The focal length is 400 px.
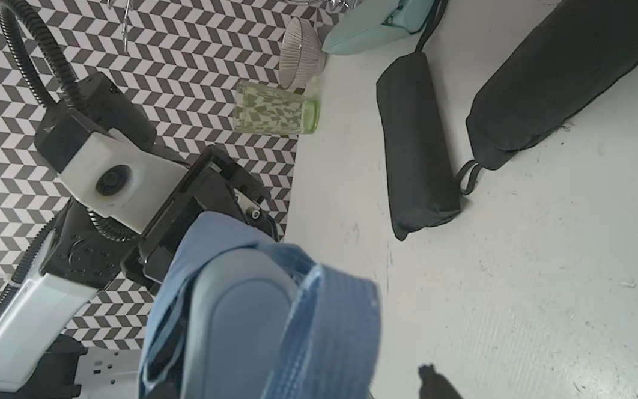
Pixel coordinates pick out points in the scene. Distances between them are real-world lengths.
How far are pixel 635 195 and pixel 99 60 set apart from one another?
703mm

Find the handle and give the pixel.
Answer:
(229, 354)

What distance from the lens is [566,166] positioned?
30.4 cm

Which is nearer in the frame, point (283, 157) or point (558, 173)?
point (558, 173)

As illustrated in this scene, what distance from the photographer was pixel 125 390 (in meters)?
0.44

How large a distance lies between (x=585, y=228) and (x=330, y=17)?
1.542ft

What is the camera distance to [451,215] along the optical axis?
0.39 m

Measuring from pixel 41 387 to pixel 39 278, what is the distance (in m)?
0.15

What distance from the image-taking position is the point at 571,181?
300mm

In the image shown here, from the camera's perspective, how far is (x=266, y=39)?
0.74m

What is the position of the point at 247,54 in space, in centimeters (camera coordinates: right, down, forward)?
(-13.6, -25.8, 73.7)

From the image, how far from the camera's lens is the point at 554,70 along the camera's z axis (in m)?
0.28

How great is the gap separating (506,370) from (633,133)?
0.18 metres

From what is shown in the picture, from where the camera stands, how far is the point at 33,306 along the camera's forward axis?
31.6 centimetres

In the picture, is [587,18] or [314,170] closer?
[587,18]

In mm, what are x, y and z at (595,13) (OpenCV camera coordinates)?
(163, -106, 260)

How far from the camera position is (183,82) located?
70.3 centimetres

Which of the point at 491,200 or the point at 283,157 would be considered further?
the point at 283,157
